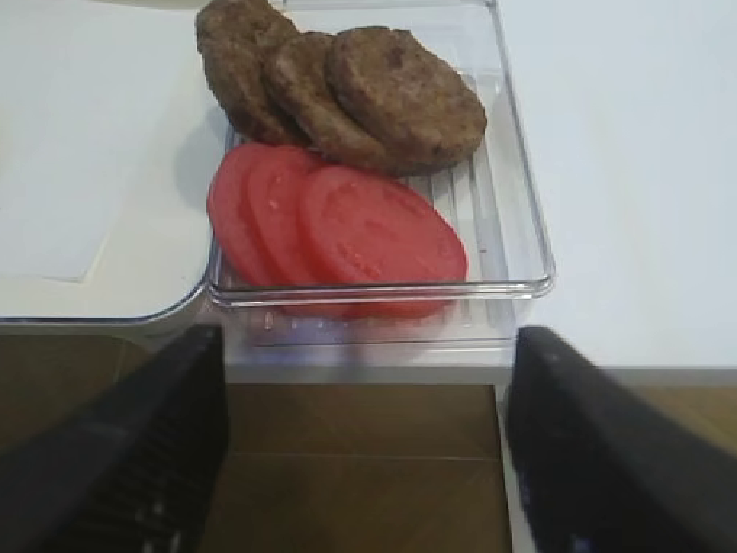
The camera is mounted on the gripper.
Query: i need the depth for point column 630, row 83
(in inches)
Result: ~15.8 inches.
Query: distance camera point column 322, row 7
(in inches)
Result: ~17.3 inches.
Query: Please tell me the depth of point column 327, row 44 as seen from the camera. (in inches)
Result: ~13.8 inches.
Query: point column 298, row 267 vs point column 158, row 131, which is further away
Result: Point column 158, row 131.
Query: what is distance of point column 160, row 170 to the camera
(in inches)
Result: ~14.2 inches.
